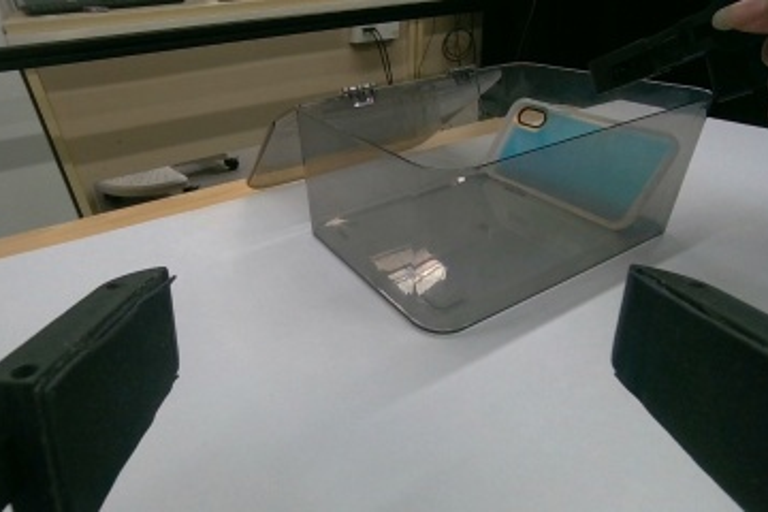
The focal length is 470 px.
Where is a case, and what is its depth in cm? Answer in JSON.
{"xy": [464, 220], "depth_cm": 21.9}
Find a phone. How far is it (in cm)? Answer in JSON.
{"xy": [587, 161], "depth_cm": 24.6}
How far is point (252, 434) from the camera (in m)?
0.209
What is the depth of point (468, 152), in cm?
43.3
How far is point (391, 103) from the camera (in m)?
0.367
